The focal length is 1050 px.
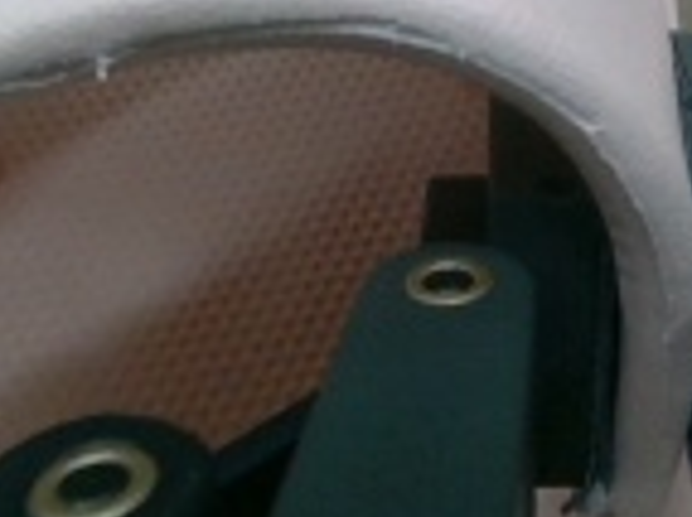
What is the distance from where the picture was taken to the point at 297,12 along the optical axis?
7.7 cm

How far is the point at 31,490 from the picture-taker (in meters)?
0.067

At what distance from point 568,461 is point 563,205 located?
0.021 meters

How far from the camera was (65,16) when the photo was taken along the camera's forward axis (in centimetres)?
8.0

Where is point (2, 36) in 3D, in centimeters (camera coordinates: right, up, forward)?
(-2.4, 1.6, 8.0)

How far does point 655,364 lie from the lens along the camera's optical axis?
0.084 metres

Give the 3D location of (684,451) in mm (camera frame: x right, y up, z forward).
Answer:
(29, -17, 88)

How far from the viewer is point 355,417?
6.5 centimetres

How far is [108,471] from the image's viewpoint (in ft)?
0.226

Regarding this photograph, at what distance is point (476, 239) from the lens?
9.3cm

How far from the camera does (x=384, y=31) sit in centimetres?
7.7

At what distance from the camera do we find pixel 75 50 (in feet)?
0.261

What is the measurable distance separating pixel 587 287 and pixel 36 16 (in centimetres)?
4.6

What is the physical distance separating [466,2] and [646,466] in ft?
0.136

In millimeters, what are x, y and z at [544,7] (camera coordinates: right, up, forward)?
(16, 20, 80)
